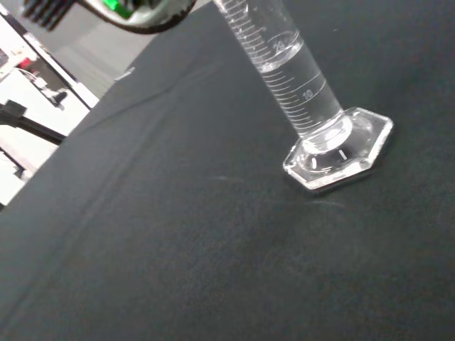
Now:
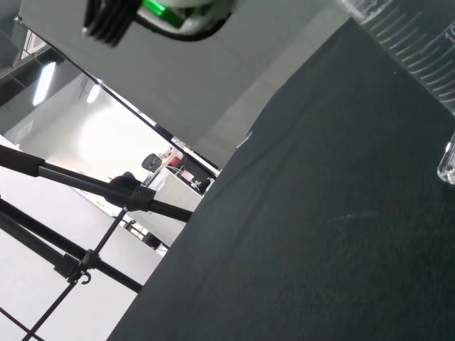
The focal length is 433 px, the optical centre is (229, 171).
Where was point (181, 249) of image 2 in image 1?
[53, 173]
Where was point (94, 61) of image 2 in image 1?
out of view
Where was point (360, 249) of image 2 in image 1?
[228, 203]
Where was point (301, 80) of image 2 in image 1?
[189, 31]
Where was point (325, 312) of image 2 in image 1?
[198, 242]
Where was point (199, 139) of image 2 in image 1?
[63, 48]
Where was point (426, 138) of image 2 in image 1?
[282, 133]
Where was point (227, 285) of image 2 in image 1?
[113, 214]
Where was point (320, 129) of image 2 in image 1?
[205, 94]
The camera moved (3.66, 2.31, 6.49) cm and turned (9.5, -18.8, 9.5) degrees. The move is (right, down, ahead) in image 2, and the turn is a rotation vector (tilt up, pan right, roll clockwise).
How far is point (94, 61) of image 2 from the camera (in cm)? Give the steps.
Match in image 1: out of view, so can't triangulate
Depth by eye ≈ 227.3 cm
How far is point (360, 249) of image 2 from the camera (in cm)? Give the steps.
Match in image 1: (228, 203)
Lens distortion: small
Without the rotation = (228, 203) rotated by (-9.5, 18.8, -9.5) degrees = (389, 268)
Disparity in x = 389 − 360 = 29 px
Pixels from centre = 389 − 229 = 160 px
Depth = (focal length × move right − pixels from centre × move ahead) / disparity = (433 × 3.66 − 160 × 6.49) / 29 = (1584.78 − 1038.4) / 29 = 546.38 / 29 = 18.8 cm
